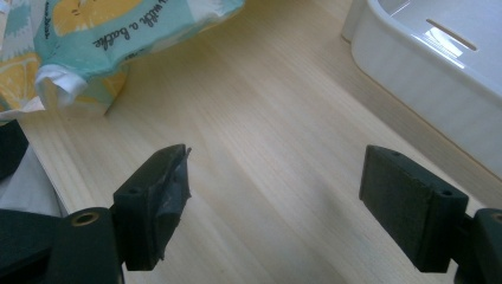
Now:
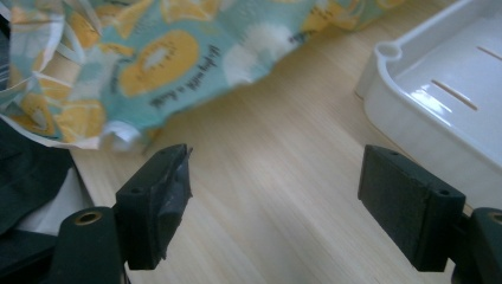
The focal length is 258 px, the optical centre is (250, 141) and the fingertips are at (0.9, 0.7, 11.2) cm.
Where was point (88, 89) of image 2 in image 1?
[20, 41]
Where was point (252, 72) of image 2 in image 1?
[223, 5]
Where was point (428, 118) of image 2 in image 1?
[425, 53]
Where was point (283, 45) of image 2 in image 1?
out of view
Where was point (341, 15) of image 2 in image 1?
out of view
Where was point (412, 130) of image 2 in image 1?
[405, 71]
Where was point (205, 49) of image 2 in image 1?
out of view
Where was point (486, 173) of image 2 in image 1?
[487, 111]
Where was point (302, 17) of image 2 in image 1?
out of view
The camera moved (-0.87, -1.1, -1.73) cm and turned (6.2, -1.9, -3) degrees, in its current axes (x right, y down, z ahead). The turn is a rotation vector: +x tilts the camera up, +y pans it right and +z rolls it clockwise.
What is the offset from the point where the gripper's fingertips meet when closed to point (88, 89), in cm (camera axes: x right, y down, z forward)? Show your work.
Same point in image 1: (20, 41)
Lens distortion: small
Without the rotation = (20, 41) rotated by (-6.2, 1.9, 3) degrees = (47, 63)
Parallax in x = 47 - 88 = -41 px
Pixels from centre = 47 - 250 = -203 px
Depth = (focal length * move right - pixels from centre * move ahead) / parallax = (258 * (-0.87) - (-203) * (-1.73)) / (-41) = (-224.46 - 351.19) / (-41) = -575.65 / (-41) = 14.0 cm
Right of the camera = (x - centre x) * depth / focal length = (88 - 250) * 14.0 / 258 = -8.8 cm
Down from the camera = (y - centre y) * depth / focal length = (89 - 141) * 14.0 / 258 = -2.8 cm
From the fingertips = (right, down, depth) - fingertips = (-8.8, -2.8, 14.0) - (0.9, 0.7, 11.2) = (-9.7, -3.5, 2.8) cm
If I closed now, would that point be between the fingertips? no
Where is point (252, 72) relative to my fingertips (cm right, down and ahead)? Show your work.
Same point in image 1: (223, 5)
Lens distortion: small
Without the rotation = (223, 5) rotated by (-6.2, 1.9, 3) degrees = (239, 38)
Parallax in y = 38 - 72 = -34 px
Pixels from centre = 38 - 141 = -103 px
Depth = (focal length * move down - pixels from centre * move ahead) / parallax = (258 * (-1.1) - (-103) * (-1.73)) / (-34) = (-283.8 - 178.19) / (-34) = -461.99 / (-34) = 13.6 cm
Right of the camera = (x - centre x) * depth / focal length = (252 - 250) * 13.6 / 258 = 0.1 cm
Down from the camera = (y - centre y) * depth / focal length = (72 - 141) * 13.6 / 258 = -3.6 cm
From the fingertips = (right, down, depth) - fingertips = (0.1, -3.6, 13.6) - (0.9, 0.7, 11.2) = (-0.8, -4.3, 2.4) cm
If I closed now, would that point be between the fingertips? no
